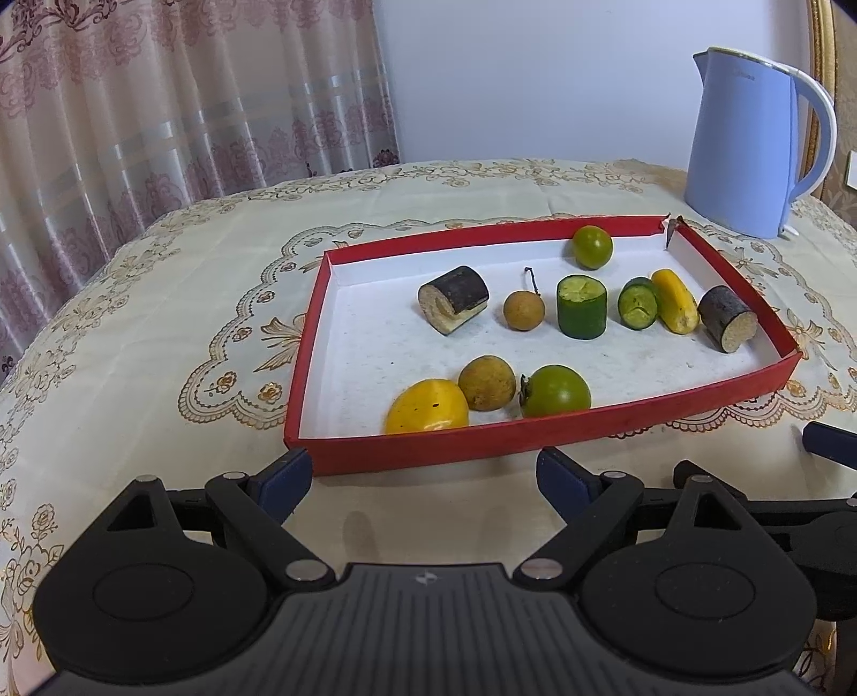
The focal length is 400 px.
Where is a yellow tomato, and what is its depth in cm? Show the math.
Location: (433, 405)
Edges: (390, 408), (467, 401)
Size in the image = √((467 - 390)² + (408 - 401)²) = 77 px
Real size ≈ 4.0 cm
Depth = focal length × real size / size in the image = 400 × 4.0 / 77 = 20.8 cm
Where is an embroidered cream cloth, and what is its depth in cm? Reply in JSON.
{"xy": [162, 370], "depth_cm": 28.1}
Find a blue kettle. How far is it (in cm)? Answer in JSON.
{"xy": [742, 170], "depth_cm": 32.4}
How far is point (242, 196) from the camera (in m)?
0.615
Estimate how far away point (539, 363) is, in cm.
24.1
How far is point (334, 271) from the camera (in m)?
0.321
